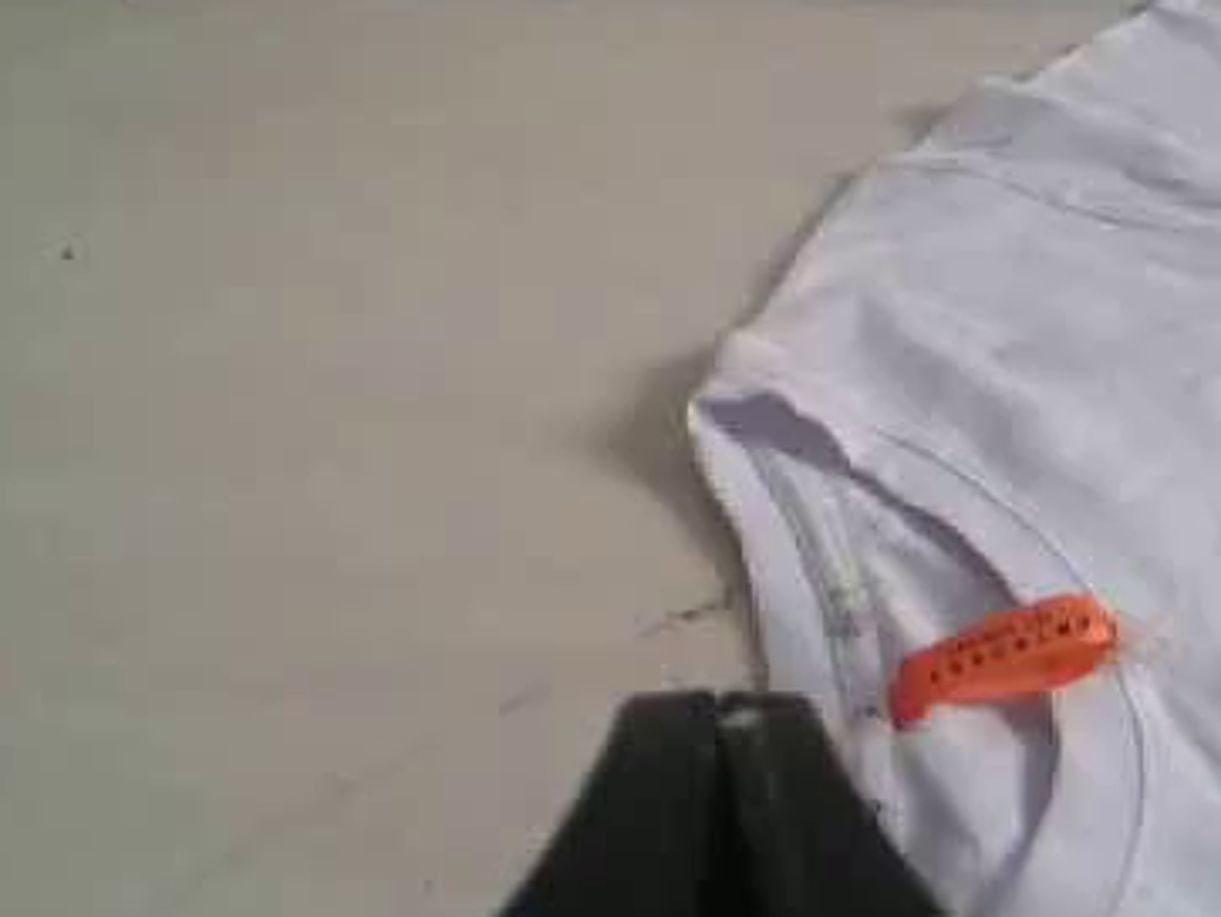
Operator: I'm curious how long the thin orange neck tag is.
Robot: 49mm
Operator: To pick up the thin orange neck tag, how wide is it across?
Robot: 17mm
Operator: In this picture, how far from the camera is the thin orange neck tag?
Robot: 355mm
